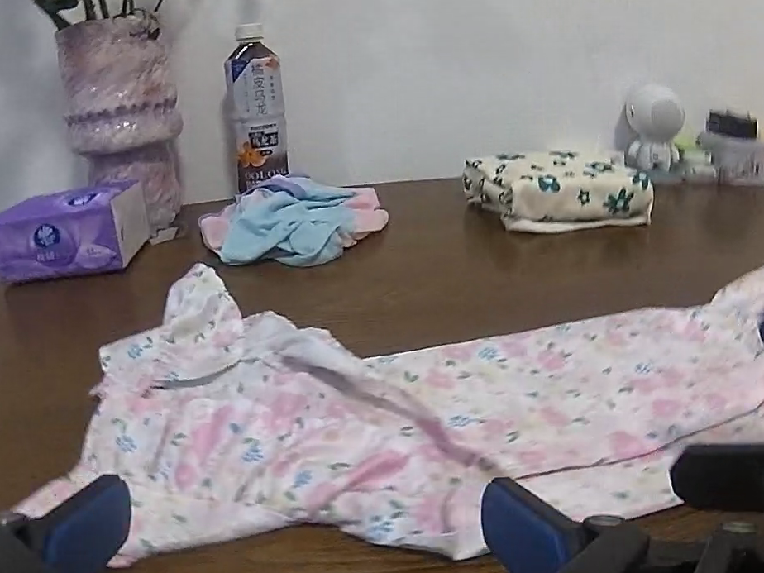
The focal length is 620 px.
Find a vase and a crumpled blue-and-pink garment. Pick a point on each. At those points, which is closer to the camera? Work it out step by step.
Vase: pixel (122, 107), depth: about 59.5 cm
Crumpled blue-and-pink garment: pixel (292, 231), depth: about 51.7 cm
Comparison: 51.7 < 59.5
Closer: crumpled blue-and-pink garment
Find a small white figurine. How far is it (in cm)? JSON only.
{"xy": [653, 127], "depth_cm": 69.2}
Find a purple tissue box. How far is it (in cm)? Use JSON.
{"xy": [69, 243], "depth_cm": 52.7}
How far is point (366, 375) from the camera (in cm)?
31.8
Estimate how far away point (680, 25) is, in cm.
68.4
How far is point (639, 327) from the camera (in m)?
0.345
